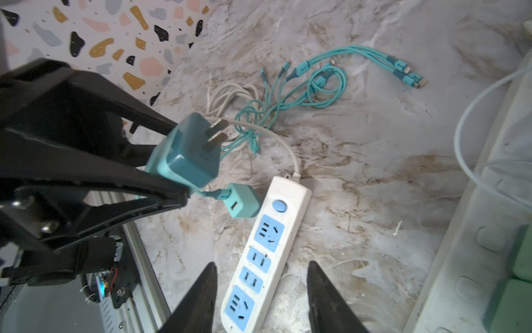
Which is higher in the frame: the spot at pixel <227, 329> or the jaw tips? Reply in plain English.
In the frame, the jaw tips appear higher than the spot at pixel <227, 329>.
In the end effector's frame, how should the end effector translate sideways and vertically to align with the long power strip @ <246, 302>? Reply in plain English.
The sideways and vertical offset from the gripper's axis to the long power strip @ <246, 302> is 2 cm left and 15 cm down.
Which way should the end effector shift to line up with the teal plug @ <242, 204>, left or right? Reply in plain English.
The side of the gripper that the teal plug @ <242, 204> is on is the left.
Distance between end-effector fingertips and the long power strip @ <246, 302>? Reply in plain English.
The separation between the fingertips and the long power strip measures 17 cm.
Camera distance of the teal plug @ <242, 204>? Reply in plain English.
The teal plug @ <242, 204> is at a depth of 22 cm.
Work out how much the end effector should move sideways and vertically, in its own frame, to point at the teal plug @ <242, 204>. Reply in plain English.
Aligning the claw with the teal plug @ <242, 204> in the gripper's own frame takes 2 cm left and 5 cm down.
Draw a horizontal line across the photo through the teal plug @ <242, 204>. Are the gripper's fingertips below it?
Yes.
